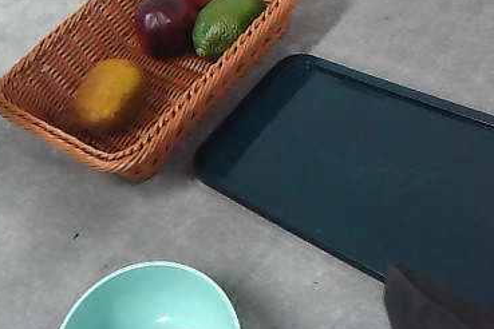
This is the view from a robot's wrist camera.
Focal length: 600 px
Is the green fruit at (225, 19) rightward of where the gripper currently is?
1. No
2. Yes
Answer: 2.
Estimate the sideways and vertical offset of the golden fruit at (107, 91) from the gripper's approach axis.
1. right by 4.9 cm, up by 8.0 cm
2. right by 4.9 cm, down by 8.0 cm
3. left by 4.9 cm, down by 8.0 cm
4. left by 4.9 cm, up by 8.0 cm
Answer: 3.
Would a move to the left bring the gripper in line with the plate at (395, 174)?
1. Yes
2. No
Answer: 2.
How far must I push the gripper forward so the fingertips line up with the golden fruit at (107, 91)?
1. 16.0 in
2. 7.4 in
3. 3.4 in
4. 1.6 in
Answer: 1.
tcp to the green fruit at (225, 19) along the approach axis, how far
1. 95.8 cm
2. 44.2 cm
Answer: 2.
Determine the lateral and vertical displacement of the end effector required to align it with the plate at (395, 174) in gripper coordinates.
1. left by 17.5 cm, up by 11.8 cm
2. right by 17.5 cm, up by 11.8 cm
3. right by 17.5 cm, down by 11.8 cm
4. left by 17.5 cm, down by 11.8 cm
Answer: 3.
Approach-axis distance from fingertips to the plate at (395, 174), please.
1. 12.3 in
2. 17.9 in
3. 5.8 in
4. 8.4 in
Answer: 1.
